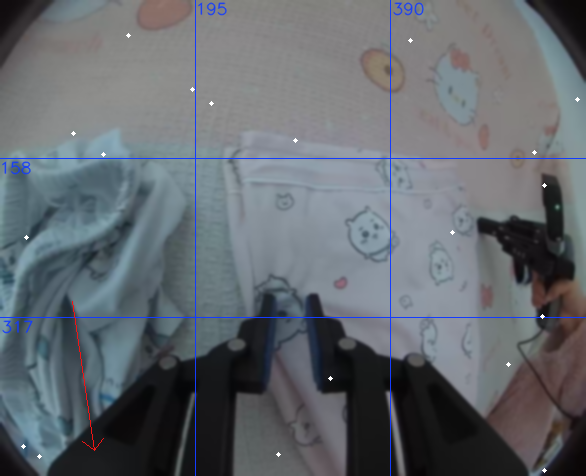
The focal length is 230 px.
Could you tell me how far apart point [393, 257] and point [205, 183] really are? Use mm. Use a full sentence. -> The actual distance between point [393, 257] and point [205, 183] is close to 146 millimeters.
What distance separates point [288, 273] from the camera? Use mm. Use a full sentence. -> The picture puts point [288, 273] at a depth of 137 millimeters.
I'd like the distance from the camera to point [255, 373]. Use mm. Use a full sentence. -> The camera's distance to point [255, 373] comes out to 69 millimeters.
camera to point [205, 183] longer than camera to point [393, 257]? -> No
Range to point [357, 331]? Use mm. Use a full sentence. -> From where the picture was taken, point [357, 331] is about 141 millimeters away.
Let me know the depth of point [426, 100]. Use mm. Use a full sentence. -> The picture puts point [426, 100] at a depth of 227 millimeters.
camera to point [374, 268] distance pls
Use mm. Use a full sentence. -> Point [374, 268] lies at roughly 156 millimeters from the camera.
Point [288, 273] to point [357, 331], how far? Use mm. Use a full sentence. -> Point [288, 273] and point [357, 331] sit about 63 millimeters from each other.
